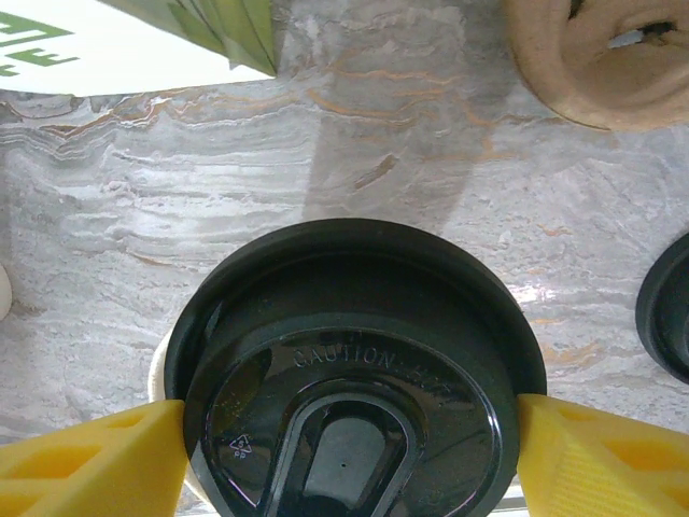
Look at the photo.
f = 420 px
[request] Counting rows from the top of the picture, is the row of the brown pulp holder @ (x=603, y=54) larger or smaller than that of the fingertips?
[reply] smaller
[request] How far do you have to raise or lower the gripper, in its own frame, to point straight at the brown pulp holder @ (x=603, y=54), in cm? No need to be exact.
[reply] 7 centimeters up
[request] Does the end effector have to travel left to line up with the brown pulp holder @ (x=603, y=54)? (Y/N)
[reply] N
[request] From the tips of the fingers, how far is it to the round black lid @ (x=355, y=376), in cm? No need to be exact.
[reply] 2 centimeters
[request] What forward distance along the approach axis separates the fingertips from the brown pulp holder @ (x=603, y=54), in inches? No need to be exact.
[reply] 4 inches
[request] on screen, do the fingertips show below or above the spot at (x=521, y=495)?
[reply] above
